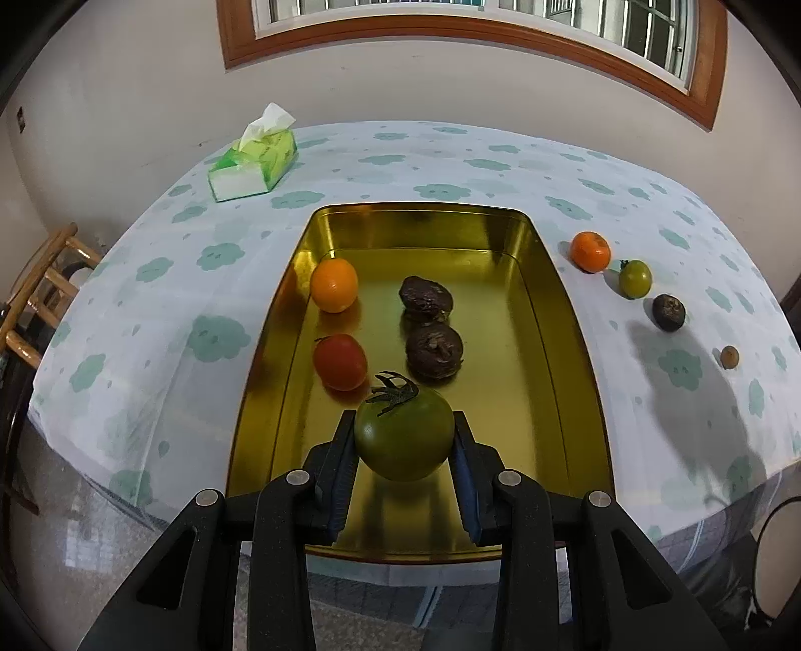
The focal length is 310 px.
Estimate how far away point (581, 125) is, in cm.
59.1
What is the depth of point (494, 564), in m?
0.12
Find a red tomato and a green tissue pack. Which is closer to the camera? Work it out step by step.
Red tomato: pixel (341, 361), depth: about 17.2 cm
Green tissue pack: pixel (254, 159), depth: about 31.8 cm
Comparison: 17.2 < 31.8
Closer: red tomato
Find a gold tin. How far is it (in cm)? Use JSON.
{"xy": [561, 301], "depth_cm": 17.3}
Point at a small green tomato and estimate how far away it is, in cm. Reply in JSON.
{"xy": [635, 278], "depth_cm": 21.7}
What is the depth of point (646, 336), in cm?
20.9
